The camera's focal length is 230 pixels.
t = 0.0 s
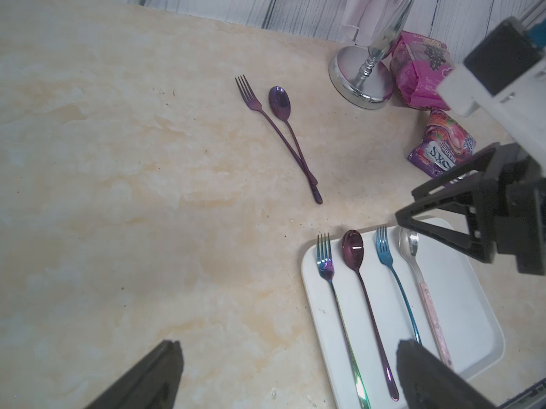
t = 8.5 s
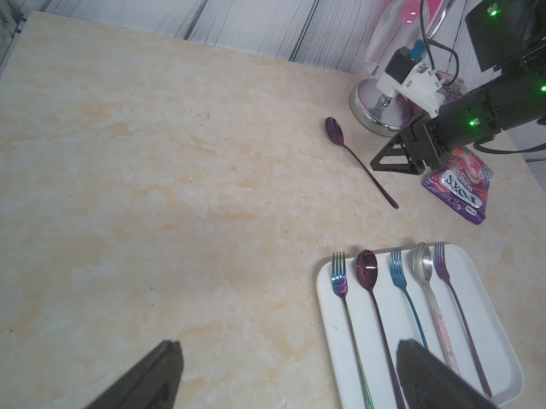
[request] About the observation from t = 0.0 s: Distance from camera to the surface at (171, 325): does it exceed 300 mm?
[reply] No
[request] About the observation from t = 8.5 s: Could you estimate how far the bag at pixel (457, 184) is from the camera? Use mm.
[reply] 445
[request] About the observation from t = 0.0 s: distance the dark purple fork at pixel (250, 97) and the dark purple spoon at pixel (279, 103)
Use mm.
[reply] 47
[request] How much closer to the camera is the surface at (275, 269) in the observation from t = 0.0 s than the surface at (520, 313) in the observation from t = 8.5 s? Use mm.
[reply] 86
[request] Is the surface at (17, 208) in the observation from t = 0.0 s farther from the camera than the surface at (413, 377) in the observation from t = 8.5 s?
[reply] Yes
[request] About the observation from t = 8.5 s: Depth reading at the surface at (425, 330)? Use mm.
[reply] 321
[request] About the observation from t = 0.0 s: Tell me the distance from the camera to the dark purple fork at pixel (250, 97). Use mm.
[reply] 377
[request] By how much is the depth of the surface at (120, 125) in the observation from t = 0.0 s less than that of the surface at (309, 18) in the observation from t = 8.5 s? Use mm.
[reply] 180
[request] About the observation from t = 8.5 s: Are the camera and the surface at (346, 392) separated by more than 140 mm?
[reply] Yes
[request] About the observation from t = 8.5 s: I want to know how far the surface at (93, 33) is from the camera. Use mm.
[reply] 392
